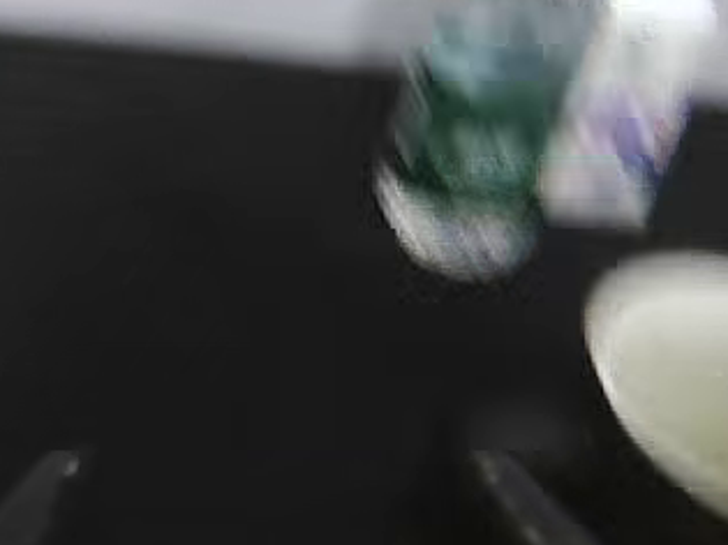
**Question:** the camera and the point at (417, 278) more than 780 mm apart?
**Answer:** No

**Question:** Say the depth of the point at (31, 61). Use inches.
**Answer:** 19.2 in

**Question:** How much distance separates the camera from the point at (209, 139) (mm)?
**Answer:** 467 mm

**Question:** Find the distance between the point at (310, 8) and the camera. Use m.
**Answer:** 0.521 m

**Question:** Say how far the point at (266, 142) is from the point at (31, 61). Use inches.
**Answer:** 4.5 in

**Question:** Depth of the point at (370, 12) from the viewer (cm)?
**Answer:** 52.5 cm

